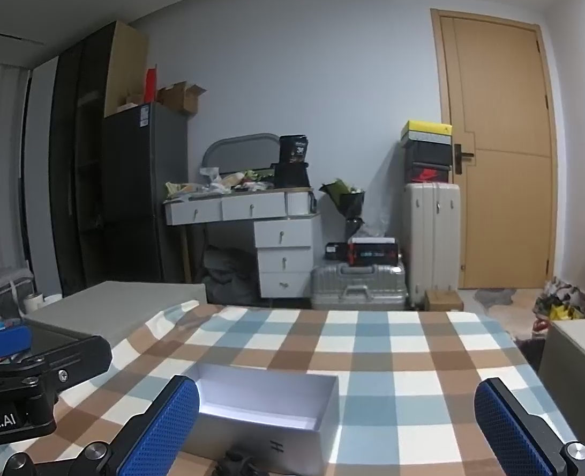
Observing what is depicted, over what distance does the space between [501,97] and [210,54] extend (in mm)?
2212

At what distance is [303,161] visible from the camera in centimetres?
189.5

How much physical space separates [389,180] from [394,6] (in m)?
1.390

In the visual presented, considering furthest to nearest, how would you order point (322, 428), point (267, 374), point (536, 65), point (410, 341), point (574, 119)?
1. point (536, 65)
2. point (574, 119)
3. point (410, 341)
4. point (267, 374)
5. point (322, 428)

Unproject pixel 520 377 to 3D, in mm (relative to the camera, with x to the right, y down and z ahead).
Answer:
(319, 190, 353)

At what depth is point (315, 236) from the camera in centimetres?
193.8

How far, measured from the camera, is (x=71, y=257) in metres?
2.401

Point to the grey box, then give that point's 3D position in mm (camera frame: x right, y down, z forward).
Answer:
(271, 439), at (-24, 175, 251)

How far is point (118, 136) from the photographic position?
6.677 feet

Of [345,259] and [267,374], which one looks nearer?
[267,374]

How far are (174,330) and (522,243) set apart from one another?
2306 mm

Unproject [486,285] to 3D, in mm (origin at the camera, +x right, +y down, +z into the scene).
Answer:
(1385, 311, 2067)

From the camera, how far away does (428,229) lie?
164.4 cm

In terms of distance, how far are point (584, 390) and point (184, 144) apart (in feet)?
8.557

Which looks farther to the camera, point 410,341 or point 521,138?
point 521,138

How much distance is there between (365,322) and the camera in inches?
24.89

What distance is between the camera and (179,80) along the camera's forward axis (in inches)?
94.99

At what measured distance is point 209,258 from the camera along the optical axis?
7.228 ft
